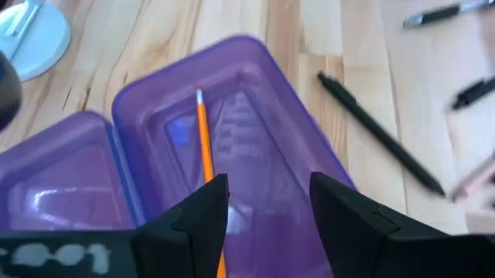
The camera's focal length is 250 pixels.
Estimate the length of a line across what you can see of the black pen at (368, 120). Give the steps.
Actual size ≈ 14.8 cm
Edge pixels: (319, 72), (443, 195)
Size in pixels = sqrt((443 - 319)^2 + (195 - 72)^2) = 175 px
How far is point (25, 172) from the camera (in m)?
0.226
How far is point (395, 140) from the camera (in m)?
0.218
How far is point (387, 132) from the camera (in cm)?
21.9
